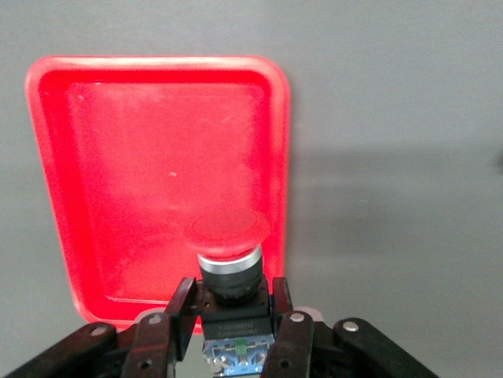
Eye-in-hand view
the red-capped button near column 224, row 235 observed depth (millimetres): 140
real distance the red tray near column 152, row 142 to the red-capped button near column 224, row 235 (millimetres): 237
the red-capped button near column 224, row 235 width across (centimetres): 3.8
